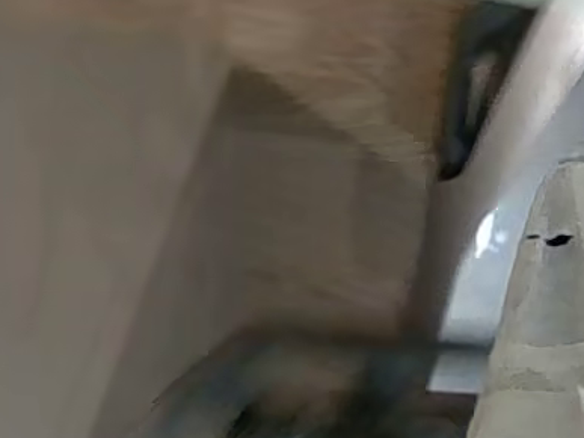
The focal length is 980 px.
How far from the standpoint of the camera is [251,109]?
105.0 centimetres

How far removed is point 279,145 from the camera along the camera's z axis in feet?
3.527

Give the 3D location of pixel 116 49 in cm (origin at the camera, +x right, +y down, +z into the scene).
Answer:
(-15.7, -15.9, 99.1)

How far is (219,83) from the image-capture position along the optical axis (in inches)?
40.65

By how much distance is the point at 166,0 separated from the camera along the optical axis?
3.269 ft

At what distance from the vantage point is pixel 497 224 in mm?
781

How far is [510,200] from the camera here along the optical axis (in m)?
0.772

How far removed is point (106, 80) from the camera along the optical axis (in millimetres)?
972

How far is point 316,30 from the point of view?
1008mm

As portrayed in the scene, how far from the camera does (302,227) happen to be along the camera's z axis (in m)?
1.094
